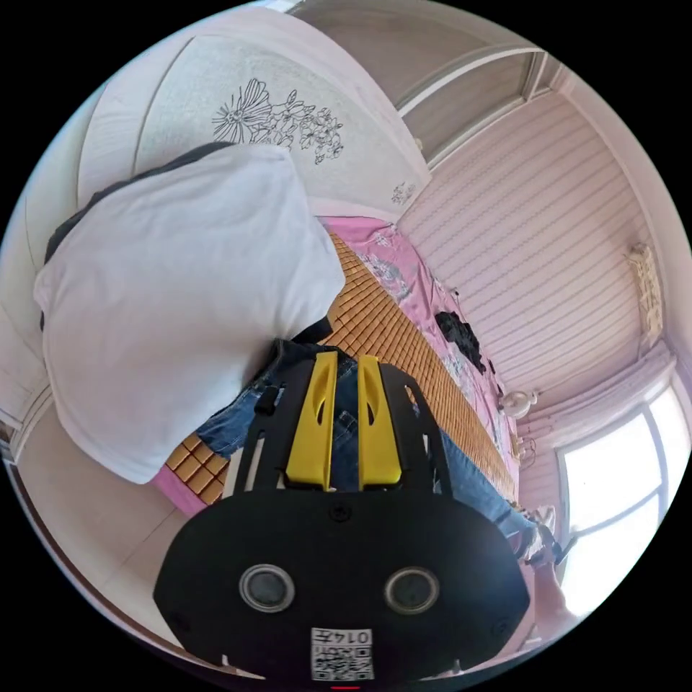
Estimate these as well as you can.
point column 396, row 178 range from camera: 87 cm
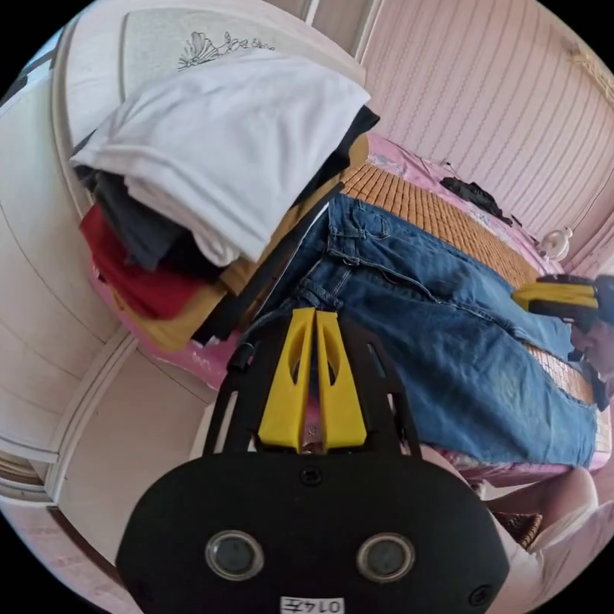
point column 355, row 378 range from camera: 8 cm
